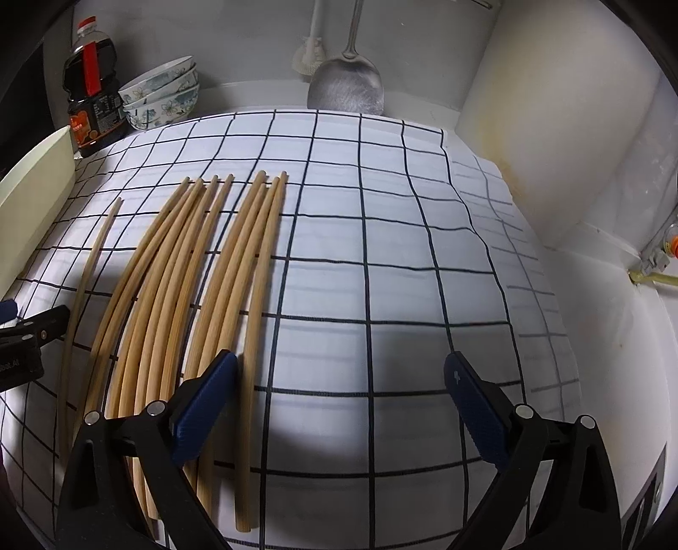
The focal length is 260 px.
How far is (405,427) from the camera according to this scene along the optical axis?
0.349 feet

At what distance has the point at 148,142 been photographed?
0.687 feet

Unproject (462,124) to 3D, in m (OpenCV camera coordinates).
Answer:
(0.196, -0.264, 0.325)

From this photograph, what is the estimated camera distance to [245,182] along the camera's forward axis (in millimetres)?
192

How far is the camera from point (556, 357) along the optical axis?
134 mm

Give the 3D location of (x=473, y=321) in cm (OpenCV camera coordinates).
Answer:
(8.0, 2.0, 14.1)

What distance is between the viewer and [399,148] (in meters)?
0.236

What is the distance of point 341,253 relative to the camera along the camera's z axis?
0.160 meters

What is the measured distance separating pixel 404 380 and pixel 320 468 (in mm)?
58

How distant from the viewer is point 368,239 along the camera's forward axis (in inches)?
6.63

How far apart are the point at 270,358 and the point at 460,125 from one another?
1.413 ft

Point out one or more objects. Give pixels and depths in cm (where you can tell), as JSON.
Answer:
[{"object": "dark sauce bottle", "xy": [91, 93]}, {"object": "cream board", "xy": [34, 201]}, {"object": "brush", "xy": [312, 51]}, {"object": "metal spatula", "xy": [345, 85], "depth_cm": 23.2}]

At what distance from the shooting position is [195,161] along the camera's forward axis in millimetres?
206

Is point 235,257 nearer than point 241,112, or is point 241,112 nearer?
point 235,257

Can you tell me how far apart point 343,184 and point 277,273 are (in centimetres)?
10.1

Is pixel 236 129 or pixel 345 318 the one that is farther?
pixel 236 129

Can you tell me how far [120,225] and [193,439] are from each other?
7.39 inches

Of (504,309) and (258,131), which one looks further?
(258,131)
